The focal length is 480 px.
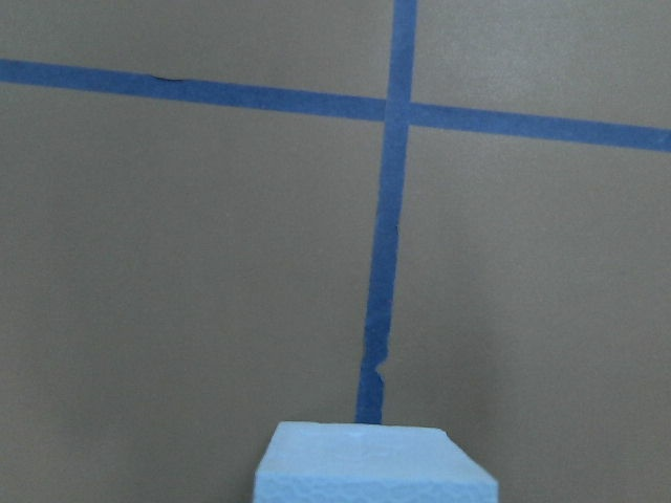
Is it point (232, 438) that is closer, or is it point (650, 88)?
point (232, 438)

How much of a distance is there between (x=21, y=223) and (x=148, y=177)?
51mm

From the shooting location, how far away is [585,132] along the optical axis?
7.66 inches

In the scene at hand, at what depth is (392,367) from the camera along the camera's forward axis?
0.590ft

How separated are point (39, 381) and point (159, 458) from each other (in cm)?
5.3

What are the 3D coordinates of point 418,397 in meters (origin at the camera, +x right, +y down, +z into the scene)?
(0.031, 0.055, 0.178)

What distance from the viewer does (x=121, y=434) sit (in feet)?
0.572

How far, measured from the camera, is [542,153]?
19.3 cm

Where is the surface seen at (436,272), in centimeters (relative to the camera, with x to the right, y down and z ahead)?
(3.9, 0.9, 18.5)

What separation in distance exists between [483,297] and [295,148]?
9.3 cm

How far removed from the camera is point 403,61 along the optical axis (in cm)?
19.8

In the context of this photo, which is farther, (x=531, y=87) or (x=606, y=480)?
(x=531, y=87)

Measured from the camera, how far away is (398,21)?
0.656 feet

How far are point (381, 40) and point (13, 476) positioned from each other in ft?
0.709

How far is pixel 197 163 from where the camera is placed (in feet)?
0.623

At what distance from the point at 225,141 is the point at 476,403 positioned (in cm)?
13.9

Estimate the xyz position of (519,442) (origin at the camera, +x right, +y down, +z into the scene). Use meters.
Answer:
(0.067, 0.071, 0.177)

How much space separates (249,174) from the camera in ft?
0.622

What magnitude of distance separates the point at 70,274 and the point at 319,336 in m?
0.097

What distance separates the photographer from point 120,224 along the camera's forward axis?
0.186 meters

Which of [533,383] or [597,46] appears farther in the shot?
[597,46]
